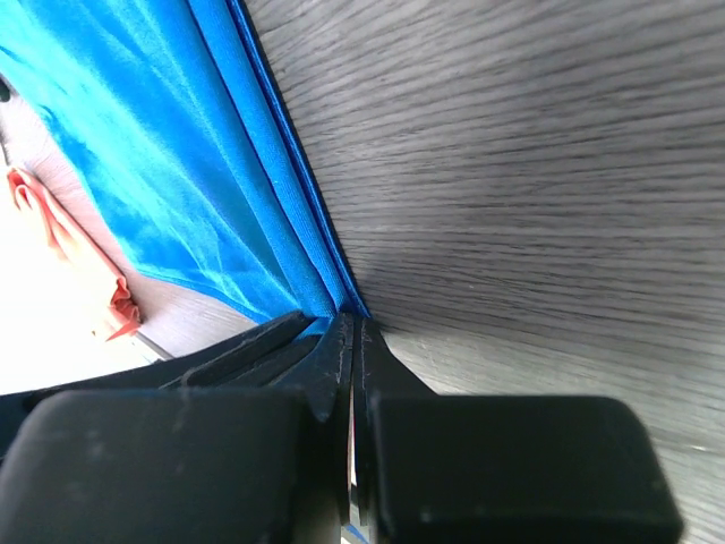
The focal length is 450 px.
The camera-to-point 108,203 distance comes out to 26.9 centimetres.
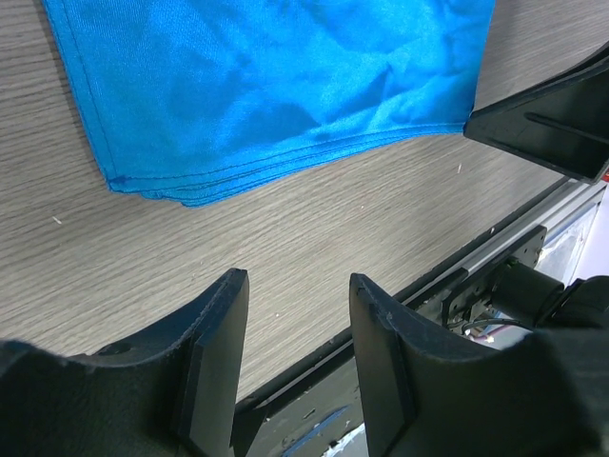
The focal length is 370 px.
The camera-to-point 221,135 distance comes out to 17.2 centimetres.
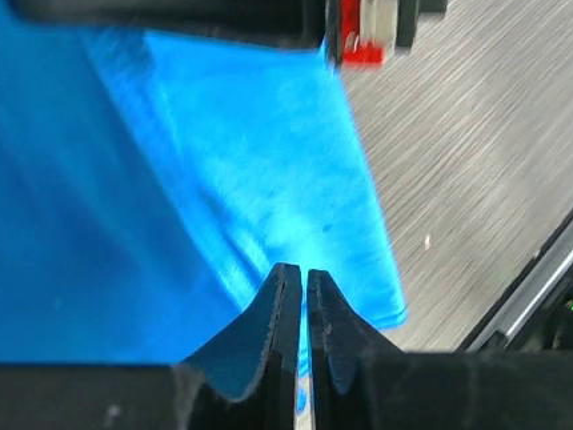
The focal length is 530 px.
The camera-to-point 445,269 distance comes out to 30.0 centimetres.
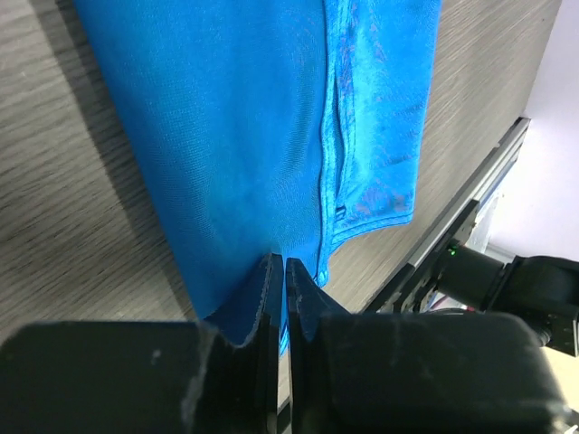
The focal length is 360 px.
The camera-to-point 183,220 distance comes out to 11.1 centimetres.
